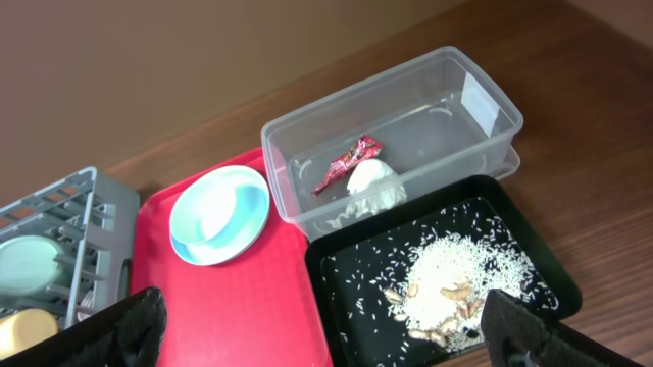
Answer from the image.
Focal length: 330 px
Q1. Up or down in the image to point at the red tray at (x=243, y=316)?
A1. down

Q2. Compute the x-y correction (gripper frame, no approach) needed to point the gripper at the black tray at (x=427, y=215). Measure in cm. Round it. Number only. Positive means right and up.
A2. [14, -16]

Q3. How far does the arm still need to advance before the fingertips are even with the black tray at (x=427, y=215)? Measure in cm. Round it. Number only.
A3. 33

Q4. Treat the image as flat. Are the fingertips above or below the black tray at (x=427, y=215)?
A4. below

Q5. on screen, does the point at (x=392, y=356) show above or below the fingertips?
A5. below

